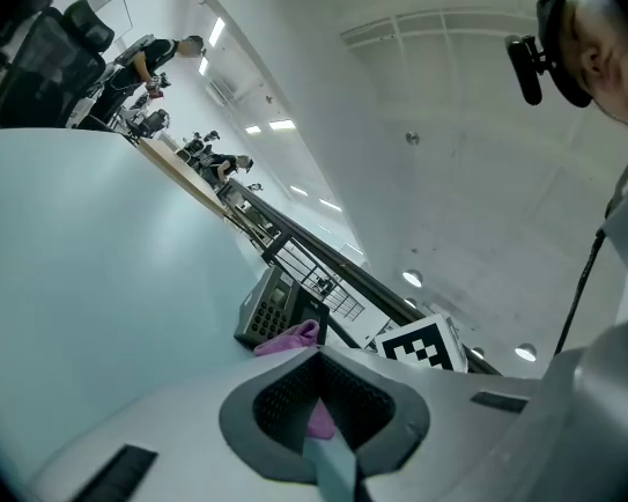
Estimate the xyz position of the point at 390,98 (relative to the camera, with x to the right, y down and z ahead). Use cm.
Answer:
(110.9, -227.5, 198.9)

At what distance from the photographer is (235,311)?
267 mm

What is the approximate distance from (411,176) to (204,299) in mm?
3440

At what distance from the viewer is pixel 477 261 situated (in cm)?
279.5

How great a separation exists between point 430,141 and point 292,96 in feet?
6.727

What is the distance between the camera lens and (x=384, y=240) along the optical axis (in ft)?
14.616

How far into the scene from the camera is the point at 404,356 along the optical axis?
0.121 meters

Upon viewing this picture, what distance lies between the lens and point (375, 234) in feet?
13.828

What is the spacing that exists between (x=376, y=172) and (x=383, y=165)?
0.602ft

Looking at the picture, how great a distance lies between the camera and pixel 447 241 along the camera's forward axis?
307.8 cm

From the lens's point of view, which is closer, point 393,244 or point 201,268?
point 201,268

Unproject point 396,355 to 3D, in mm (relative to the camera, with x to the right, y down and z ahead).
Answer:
(69, 88, 125)

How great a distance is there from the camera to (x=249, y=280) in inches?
17.47

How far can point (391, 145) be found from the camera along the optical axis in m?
2.565

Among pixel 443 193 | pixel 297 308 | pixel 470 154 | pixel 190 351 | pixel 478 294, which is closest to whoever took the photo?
pixel 190 351

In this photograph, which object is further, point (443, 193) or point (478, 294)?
point (478, 294)

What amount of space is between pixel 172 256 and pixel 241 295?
148 millimetres

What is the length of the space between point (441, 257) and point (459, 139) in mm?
2592

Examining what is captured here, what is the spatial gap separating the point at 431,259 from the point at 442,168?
2277 millimetres

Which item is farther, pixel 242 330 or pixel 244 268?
pixel 244 268

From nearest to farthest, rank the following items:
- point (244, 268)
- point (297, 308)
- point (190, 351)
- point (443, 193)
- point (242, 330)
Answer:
point (190, 351) → point (242, 330) → point (297, 308) → point (244, 268) → point (443, 193)

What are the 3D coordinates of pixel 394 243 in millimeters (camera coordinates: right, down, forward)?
(2278, -220, 4638)

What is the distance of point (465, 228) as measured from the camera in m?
2.593
